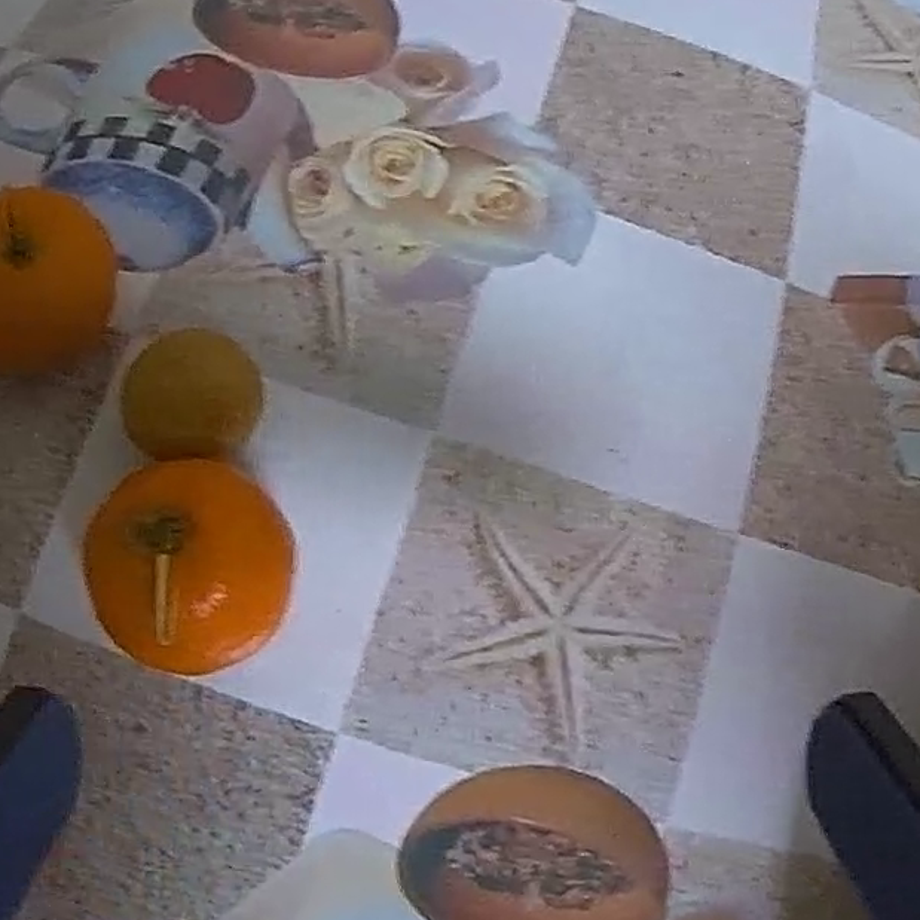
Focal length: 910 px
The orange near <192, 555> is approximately 3.6cm in width.
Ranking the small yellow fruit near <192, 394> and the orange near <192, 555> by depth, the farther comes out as the small yellow fruit.
